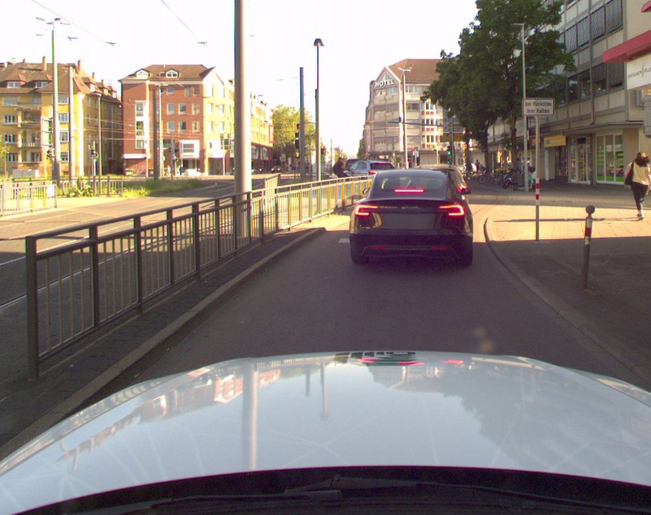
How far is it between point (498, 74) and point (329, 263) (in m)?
25.0

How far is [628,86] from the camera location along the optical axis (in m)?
8.31

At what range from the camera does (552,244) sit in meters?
8.69

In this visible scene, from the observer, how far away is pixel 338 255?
8370 millimetres

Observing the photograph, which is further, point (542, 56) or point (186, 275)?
point (542, 56)

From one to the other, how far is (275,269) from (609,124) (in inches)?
829

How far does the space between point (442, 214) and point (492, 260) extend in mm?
1484

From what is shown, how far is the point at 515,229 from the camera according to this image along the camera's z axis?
10.8 meters

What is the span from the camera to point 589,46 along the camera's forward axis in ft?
87.3

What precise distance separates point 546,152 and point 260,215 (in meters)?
32.9

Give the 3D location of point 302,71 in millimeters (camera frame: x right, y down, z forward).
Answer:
(-1136, -9592, 25119)

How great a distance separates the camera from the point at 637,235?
9.31 m

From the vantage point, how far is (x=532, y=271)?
6.78 m

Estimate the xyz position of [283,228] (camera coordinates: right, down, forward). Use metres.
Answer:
(-0.79, -0.61, 10.09)

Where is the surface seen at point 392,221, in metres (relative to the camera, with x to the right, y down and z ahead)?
(0.96, -0.50, 6.95)

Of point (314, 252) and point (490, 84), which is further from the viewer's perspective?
point (490, 84)

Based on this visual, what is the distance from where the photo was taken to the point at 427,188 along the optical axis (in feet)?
22.8

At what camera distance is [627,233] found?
969cm

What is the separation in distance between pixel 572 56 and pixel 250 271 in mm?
24703

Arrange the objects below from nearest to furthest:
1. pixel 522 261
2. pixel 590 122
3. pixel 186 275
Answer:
1. pixel 186 275
2. pixel 522 261
3. pixel 590 122

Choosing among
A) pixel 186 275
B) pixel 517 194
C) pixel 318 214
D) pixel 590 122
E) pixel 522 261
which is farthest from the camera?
pixel 590 122

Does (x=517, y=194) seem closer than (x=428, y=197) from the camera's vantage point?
No

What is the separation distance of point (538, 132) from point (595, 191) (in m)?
15.2
